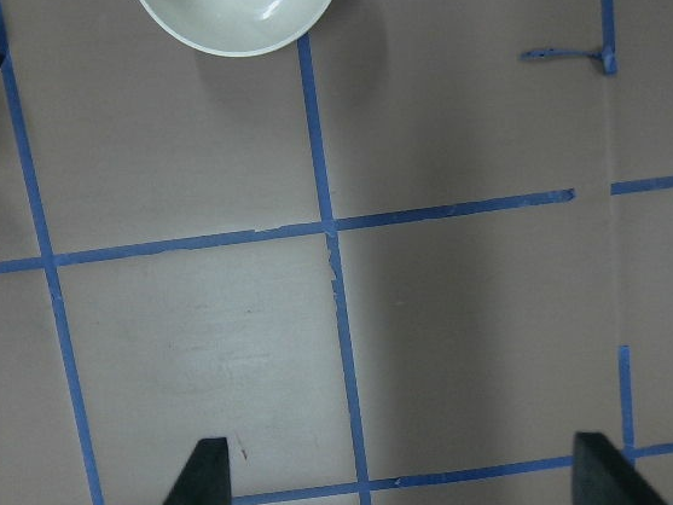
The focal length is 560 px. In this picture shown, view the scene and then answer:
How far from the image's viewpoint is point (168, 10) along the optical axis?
40.0 cm

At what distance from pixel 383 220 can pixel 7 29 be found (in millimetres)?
339

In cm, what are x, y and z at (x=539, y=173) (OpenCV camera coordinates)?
(16.8, -6.6, 46.0)

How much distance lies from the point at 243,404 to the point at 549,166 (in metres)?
0.33

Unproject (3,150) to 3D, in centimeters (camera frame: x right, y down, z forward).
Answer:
(-27.5, -8.4, 46.9)

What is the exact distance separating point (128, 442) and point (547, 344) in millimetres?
382

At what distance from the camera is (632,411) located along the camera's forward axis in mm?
493

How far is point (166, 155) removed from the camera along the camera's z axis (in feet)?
1.53

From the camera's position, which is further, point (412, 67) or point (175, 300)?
point (175, 300)

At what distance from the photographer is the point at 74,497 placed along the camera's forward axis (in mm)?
519

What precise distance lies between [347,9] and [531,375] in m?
0.35

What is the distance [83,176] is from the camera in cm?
47.1

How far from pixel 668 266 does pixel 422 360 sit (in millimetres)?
225

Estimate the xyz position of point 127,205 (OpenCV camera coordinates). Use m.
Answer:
(-0.175, -0.039, 0.474)

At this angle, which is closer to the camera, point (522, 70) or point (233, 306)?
point (522, 70)

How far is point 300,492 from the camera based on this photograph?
0.51m

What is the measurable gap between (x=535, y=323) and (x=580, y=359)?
5.3 centimetres

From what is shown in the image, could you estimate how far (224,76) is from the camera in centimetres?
45.5

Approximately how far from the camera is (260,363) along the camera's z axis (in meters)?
0.49

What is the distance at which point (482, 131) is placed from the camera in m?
0.46

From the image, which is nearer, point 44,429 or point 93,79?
point 93,79
